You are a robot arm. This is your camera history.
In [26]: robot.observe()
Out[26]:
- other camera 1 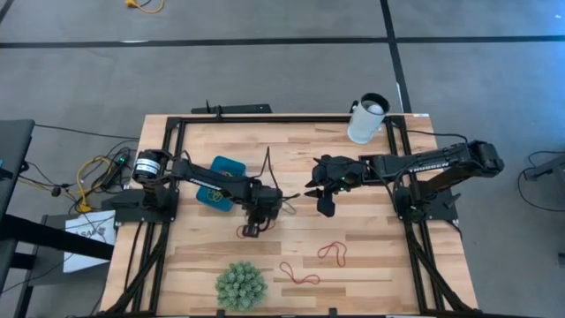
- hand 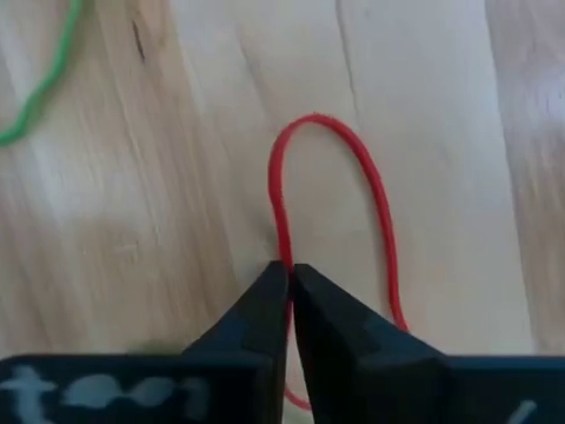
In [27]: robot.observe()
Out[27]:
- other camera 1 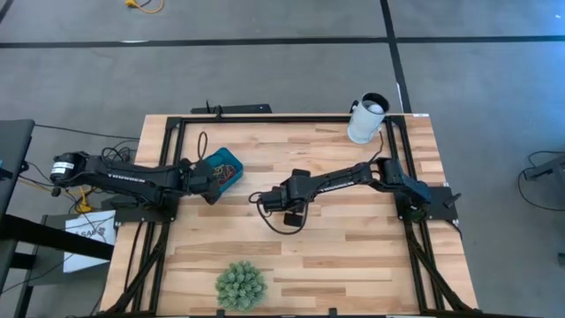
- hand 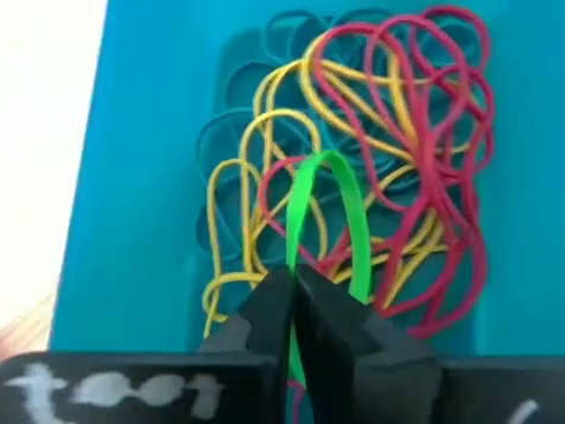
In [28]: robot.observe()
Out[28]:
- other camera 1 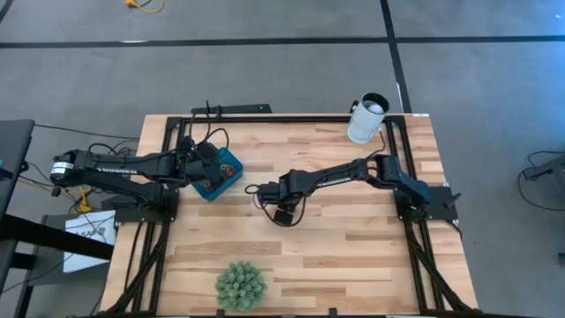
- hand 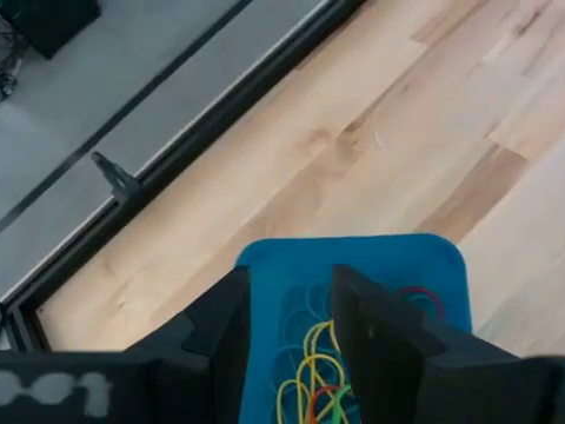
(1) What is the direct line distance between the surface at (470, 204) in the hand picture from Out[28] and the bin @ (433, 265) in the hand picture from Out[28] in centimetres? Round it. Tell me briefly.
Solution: Approximately 7 centimeters.
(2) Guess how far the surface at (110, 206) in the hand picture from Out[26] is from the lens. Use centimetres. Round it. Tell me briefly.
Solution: About 8 centimeters from the camera.
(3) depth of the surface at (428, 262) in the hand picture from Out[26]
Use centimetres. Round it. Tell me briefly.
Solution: About 10 centimeters.
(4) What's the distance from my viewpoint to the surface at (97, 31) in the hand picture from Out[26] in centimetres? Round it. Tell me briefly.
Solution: It's roughly 8 centimeters from the lens.
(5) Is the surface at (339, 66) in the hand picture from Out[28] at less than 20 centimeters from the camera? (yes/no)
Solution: no
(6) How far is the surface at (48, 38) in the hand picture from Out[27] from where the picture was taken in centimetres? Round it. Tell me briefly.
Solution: It's about 19 centimeters away.
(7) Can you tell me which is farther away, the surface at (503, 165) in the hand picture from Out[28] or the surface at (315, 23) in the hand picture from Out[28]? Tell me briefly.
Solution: The surface at (315, 23) in the hand picture from Out[28] is deeper.
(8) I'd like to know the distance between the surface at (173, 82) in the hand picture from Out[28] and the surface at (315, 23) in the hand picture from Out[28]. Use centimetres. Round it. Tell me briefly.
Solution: About 158 centimeters.
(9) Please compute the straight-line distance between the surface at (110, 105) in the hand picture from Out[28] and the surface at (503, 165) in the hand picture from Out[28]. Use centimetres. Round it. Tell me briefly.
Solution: About 197 centimeters.
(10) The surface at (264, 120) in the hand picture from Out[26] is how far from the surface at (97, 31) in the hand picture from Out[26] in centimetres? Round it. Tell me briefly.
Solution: 4 centimeters or so.
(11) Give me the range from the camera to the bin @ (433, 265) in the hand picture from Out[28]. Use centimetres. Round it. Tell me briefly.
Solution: 23 centimeters or so.
